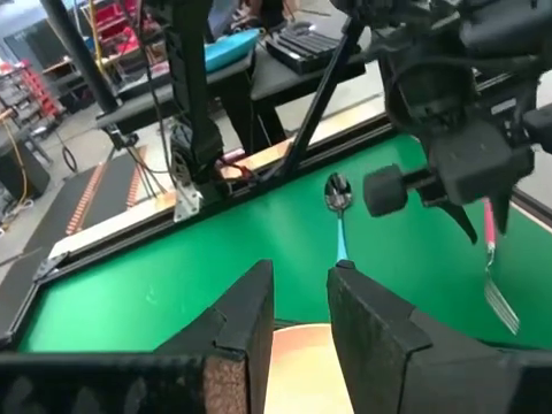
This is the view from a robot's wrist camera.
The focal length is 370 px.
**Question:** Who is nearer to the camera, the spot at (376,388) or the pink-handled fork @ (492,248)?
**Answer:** The closer one is the spot at (376,388).

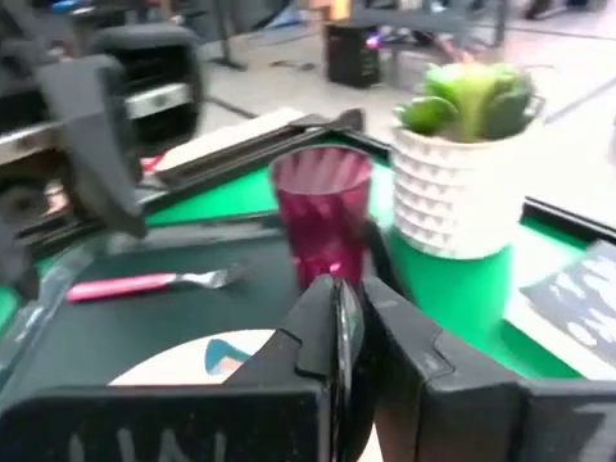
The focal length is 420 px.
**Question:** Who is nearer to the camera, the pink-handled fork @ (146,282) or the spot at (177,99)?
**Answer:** The closer one is the spot at (177,99).

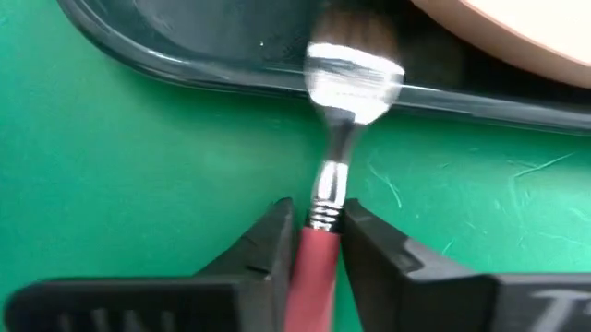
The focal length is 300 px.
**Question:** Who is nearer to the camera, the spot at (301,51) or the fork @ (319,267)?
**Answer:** The closer one is the fork @ (319,267).

